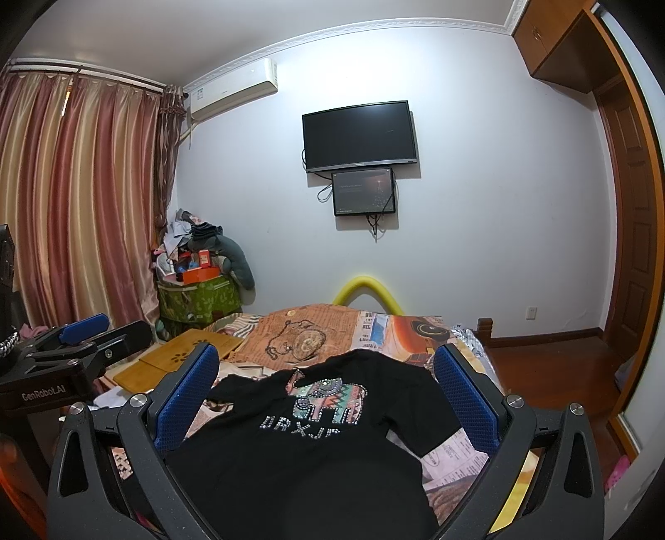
- pixel 220,149 z-depth (centimeters): 185
- d_depth(pixel 349,128, pixel 332,385) (centimeters): 94
- pixel 409,314 distance from lens (centimeters): 170
- pixel 213,342 or pixel 329,128 farther away: pixel 329,128
- pixel 144,126 z distance from camera (centimeters): 157
- measured distance pixel 329,128 to pixel 409,314 (centimeters): 138
- distance from pixel 349,128 to pixel 332,385 (centimeters): 153
